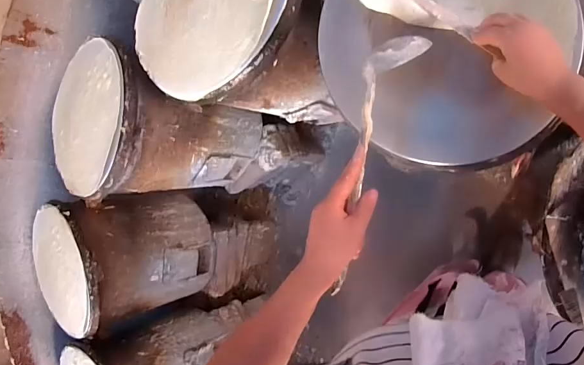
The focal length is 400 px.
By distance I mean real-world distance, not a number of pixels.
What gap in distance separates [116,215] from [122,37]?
626 mm

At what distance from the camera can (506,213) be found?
3.788 ft

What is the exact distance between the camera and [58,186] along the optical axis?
119.5cm

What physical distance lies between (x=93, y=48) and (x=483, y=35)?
0.816m

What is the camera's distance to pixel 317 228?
0.441m

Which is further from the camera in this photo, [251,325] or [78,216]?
[78,216]

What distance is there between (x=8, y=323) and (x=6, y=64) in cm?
82.7

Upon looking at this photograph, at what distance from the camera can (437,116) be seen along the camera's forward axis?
483 mm

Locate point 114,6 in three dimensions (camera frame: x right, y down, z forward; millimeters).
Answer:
(-626, -590, 1164)

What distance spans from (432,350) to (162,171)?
79.3 cm

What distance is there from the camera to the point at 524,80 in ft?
1.159

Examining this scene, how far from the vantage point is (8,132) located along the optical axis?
1.002 metres

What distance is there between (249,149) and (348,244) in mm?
746

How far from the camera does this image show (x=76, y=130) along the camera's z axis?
83.1 cm

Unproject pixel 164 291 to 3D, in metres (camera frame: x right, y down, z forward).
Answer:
(-0.383, 0.324, 1.101)

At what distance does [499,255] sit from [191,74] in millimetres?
1054

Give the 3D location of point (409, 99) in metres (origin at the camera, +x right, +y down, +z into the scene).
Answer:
(0.153, -0.109, 0.493)

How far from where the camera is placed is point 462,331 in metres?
0.243

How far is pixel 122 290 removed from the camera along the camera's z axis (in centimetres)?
97.5
